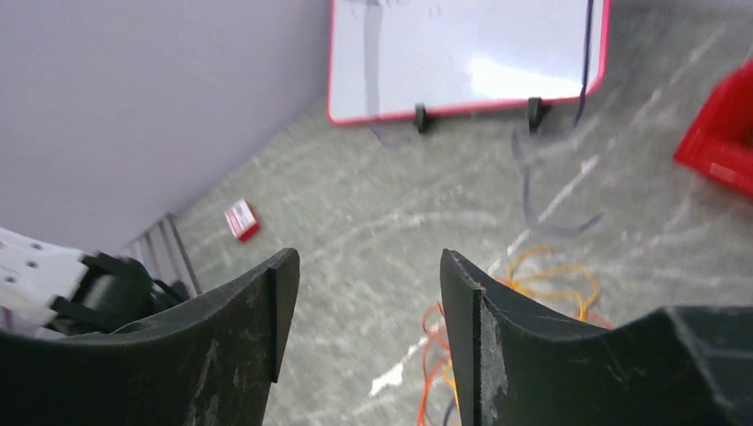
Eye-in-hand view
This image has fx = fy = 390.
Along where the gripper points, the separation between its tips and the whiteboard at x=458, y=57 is thirty-nine centimetres.
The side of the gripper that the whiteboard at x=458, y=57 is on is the right.
